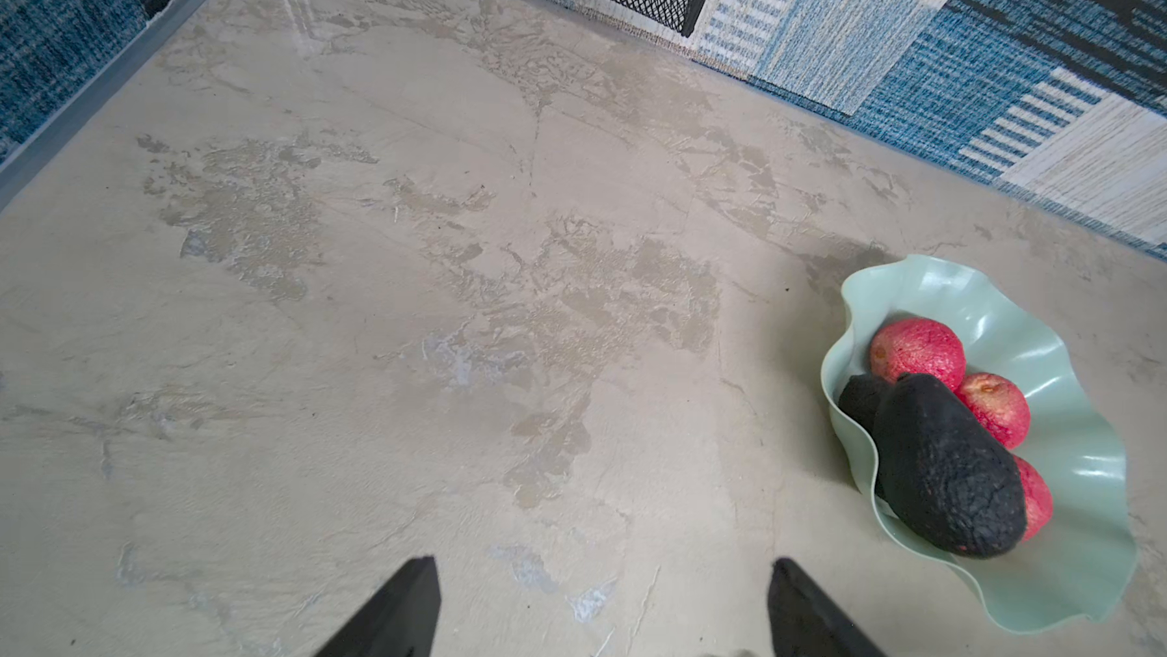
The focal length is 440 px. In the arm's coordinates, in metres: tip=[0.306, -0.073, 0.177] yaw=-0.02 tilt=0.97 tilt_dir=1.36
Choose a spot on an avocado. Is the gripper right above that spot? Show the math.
Avocado: pixel (951, 480)
Going straight down, the gripper lands at: (516, 583)
Gap right in the picture ~ 0.206 m
Gap up in the picture ~ 0.042 m
Picture right, in the arm's axes = (cos(yaw), sin(yaw)) = (cos(-0.02), sin(-0.02)) = (1.000, -0.020)
Picture up, in the arm's axes = (-sin(yaw), cos(yaw)) = (0.020, 1.000)
Move = gap right * picture right + gap up * picture up = 0.206 * (1.000, -0.020) + 0.042 * (0.020, 1.000) = (0.207, 0.038) m
Goal = tip + move = (0.306, -0.073) + (0.207, 0.038) = (0.513, -0.035) m
Length of the move = sqrt(0.207**2 + 0.038**2) = 0.210 m
Lined up (within 0.02 m)? 0.210 >= 0.02, so no
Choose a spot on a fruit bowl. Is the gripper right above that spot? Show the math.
Fruit bowl: pixel (1063, 574)
Going straight down, the gripper lands at: (516, 583)
Gap right in the picture ~ 0.336 m
Gap up in the picture ~ 0.003 m
Picture right, in the arm's axes = (cos(yaw), sin(yaw)) = (cos(-0.02), sin(-0.02)) = (1.000, -0.020)
Picture up, in the arm's axes = (-sin(yaw), cos(yaw)) = (0.020, 1.000)
Move = gap right * picture right + gap up * picture up = 0.336 * (1.000, -0.020) + 0.003 * (0.020, 1.000) = (0.336, -0.004) m
Goal = tip + move = (0.306, -0.073) + (0.336, -0.004) = (0.642, -0.077) m
Length of the move = sqrt(0.336**2 + (-0.004)**2) = 0.336 m
Lined up (within 0.02 m)? 0.336 >= 0.02, so no
